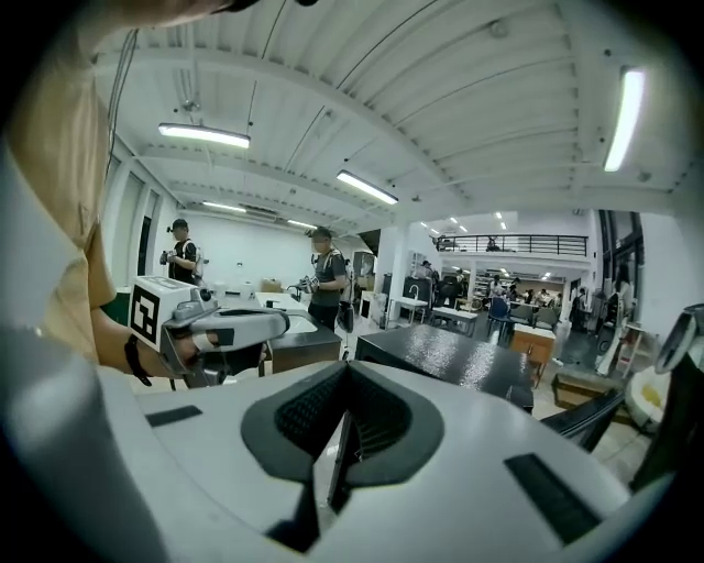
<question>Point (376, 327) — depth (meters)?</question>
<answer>3.648</answer>
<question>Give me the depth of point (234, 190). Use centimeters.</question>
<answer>332.3</answer>
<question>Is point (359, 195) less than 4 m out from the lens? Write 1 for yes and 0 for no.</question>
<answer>1</answer>
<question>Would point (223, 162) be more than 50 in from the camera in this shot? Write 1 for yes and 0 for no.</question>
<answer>1</answer>
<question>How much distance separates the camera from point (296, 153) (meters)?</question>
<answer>2.068</answer>
